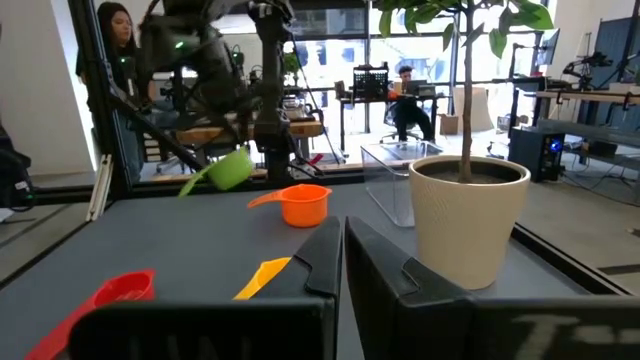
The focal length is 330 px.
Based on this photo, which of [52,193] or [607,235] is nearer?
[52,193]

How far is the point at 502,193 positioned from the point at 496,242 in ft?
0.211

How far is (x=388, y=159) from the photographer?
0.663 m

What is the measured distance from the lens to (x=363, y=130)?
411.7 cm

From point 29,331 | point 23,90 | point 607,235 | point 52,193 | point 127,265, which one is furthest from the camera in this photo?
point 23,90

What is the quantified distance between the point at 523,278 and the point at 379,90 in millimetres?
3319

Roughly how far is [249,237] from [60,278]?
0.257 meters

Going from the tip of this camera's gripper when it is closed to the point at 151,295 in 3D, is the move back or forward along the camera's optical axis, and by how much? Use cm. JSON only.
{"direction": "forward", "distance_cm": 26.4}

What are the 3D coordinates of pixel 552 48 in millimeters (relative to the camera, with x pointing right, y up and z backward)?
(2652, 1511, -3660)

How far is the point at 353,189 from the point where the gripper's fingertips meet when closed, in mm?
625

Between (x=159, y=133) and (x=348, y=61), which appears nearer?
(x=159, y=133)

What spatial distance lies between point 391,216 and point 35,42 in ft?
13.945

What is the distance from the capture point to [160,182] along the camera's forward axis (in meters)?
0.760

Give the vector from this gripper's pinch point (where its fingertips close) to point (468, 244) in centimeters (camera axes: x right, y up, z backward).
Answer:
(15.6, -5.2, -25.2)

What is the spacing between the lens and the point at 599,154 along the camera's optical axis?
3.246 meters

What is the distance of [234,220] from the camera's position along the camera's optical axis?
1.948 ft

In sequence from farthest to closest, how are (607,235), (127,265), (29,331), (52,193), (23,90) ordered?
(23,90), (607,235), (52,193), (127,265), (29,331)

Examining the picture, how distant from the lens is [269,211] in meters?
0.625

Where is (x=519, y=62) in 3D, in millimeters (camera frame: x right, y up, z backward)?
(2293, 1361, -3693)

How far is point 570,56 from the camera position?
373.0cm

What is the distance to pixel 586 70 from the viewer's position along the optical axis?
3.202 meters

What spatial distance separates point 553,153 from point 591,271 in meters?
3.494

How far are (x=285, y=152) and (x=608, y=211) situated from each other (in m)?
3.063

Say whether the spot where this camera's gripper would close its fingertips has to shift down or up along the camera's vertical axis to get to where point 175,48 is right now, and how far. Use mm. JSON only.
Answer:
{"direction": "up", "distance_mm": 201}

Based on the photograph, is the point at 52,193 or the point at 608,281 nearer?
the point at 608,281

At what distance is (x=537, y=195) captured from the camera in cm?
297.1

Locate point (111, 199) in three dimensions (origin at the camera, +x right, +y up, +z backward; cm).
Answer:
(-47.3, -4.1, -73.3)
